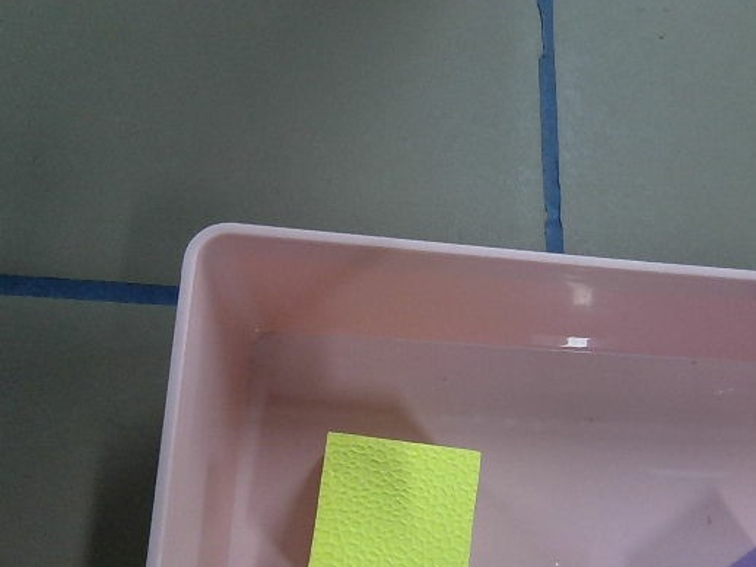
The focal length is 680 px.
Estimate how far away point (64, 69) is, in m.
0.350
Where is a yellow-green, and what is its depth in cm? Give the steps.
Pixel: (396, 505)
Edges: (316, 514), (470, 534)
Span in the image = √((470 − 316)² + (534 − 514)²) = 155 px
Actual span ≈ 5.9 cm
Distance from the camera = focal length × actual span / span in the image = 680 × 5.9 / 155 = 25.9 cm
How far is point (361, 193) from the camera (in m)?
0.361
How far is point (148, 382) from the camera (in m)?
0.318
